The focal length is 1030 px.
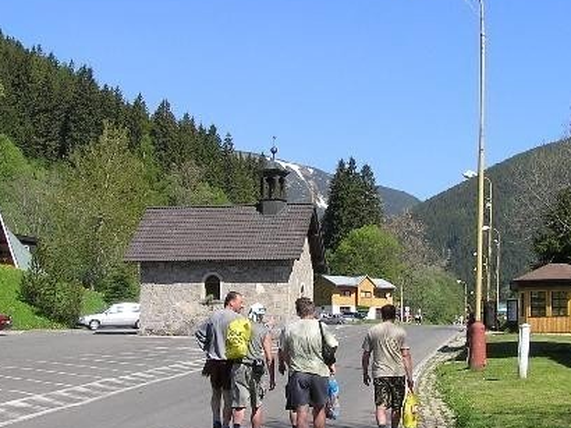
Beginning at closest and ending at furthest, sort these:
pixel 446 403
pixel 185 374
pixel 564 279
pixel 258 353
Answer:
pixel 258 353 → pixel 446 403 → pixel 185 374 → pixel 564 279

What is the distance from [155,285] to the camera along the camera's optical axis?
55085 millimetres

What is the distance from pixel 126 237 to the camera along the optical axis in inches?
2931

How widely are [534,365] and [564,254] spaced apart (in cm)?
3552

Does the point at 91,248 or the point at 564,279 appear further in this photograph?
the point at 91,248

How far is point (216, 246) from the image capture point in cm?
5468

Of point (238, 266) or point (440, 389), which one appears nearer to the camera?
point (440, 389)

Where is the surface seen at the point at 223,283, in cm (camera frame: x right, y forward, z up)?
(-327, 5424, -369)

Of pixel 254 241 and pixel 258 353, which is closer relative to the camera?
pixel 258 353

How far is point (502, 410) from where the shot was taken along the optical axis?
15321mm

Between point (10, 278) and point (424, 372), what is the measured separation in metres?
36.8

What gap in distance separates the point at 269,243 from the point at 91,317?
40.7ft

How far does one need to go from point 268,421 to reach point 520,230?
6335 centimetres

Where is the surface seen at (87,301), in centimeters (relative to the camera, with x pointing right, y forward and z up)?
(-1254, 6498, -556)

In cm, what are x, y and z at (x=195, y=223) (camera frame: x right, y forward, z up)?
(-493, 5658, -55)

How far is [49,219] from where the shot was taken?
3040 inches

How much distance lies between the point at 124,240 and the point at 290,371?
6354 centimetres

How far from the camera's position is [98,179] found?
256 ft

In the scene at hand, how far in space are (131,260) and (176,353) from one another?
61.7ft

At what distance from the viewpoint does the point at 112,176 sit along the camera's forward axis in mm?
78628

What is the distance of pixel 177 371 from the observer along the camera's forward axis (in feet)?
90.6

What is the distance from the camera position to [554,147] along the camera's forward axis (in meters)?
75.3

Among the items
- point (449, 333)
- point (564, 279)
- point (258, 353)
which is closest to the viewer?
point (258, 353)
